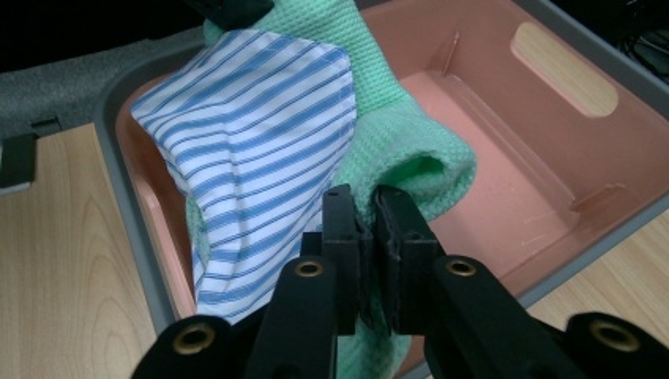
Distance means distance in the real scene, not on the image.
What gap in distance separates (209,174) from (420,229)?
0.296 feet

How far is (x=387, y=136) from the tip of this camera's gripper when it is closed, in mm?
26

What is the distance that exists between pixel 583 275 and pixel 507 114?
0.128 metres

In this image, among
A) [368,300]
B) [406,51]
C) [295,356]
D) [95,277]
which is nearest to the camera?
[295,356]

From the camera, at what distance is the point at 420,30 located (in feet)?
0.866

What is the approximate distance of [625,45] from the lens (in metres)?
1.379

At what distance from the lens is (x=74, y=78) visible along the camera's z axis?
3.625 ft

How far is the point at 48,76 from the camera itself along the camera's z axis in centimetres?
110.3

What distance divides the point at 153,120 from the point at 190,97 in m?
0.019

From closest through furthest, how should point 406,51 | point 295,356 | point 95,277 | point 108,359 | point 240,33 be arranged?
point 295,356, point 240,33, point 108,359, point 95,277, point 406,51

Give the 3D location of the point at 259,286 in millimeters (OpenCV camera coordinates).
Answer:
(-25, 33, 117)

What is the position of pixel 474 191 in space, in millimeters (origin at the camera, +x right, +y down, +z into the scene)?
(101, 2, 246)

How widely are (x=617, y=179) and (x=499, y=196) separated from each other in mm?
68

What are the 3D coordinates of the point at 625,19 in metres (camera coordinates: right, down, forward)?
(1.049, -0.609, 1.227)

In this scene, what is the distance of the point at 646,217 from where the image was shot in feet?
0.478

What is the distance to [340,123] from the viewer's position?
0.477ft

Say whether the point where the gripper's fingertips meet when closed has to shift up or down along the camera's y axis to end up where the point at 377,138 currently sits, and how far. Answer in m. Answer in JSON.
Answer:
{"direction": "up", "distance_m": 0.024}

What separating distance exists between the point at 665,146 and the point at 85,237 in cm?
35.2

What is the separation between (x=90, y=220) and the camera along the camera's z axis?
0.759 feet

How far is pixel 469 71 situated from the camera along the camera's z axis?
28.6 centimetres

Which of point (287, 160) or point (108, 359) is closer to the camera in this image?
point (287, 160)

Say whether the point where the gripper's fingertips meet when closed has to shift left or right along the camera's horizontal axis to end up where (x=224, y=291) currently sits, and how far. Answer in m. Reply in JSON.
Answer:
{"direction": "left", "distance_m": 0.046}

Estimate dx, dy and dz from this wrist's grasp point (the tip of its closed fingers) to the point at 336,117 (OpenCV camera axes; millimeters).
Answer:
(-8, -37, 33)

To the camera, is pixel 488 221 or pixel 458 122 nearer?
pixel 488 221

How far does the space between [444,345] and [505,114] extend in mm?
250

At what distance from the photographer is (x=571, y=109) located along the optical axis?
22.6 centimetres

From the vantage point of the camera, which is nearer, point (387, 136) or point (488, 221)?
point (387, 136)
